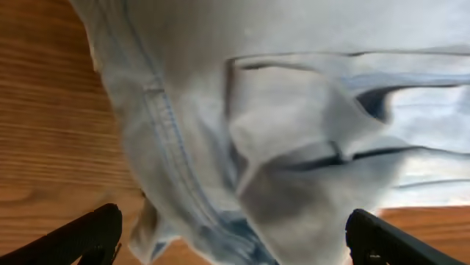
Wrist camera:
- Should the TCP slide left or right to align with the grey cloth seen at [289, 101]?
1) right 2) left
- 1)
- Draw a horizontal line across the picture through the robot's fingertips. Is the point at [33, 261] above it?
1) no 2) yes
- 1)
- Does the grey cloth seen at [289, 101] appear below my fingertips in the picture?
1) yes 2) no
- 2)
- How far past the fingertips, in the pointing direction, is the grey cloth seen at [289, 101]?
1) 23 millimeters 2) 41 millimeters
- 1)
